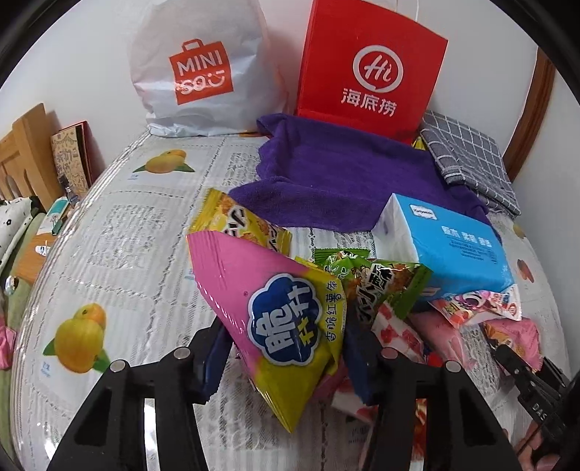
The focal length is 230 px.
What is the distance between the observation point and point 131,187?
0.226 metres

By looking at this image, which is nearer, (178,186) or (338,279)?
(338,279)

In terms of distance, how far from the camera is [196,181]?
24.8cm

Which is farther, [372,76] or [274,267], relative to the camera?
[372,76]

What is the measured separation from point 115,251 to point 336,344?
0.204 meters

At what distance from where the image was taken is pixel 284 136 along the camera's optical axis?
0.288 metres

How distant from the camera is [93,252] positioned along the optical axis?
162 millimetres

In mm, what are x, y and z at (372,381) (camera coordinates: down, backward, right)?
(50, -63, 29)

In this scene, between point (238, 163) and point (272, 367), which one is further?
point (238, 163)

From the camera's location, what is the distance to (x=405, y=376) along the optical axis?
0.192 feet

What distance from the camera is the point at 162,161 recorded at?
10.48 inches

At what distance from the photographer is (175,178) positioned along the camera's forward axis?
0.810ft

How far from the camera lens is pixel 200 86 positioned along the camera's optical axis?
26.3cm

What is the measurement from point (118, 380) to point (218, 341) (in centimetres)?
4.5

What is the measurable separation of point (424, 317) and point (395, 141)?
1.039ft

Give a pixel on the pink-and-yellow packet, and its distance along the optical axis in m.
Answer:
[285,324], 0.088 m

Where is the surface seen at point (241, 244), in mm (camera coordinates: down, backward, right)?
(4, -106, -23)

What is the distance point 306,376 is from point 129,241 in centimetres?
19.4
